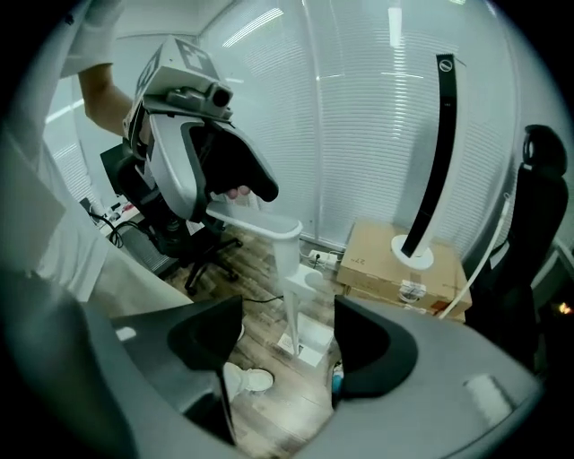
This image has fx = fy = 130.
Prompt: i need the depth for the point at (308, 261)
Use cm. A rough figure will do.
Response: 110 centimeters

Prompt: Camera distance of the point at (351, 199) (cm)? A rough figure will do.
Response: 86 centimeters

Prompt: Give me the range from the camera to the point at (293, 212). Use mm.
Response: 1219 millimeters

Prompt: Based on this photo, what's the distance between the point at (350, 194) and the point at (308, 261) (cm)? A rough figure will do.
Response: 61 centimeters

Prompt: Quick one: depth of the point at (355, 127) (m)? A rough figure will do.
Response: 0.61 meters

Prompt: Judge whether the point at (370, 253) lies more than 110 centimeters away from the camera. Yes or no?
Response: No

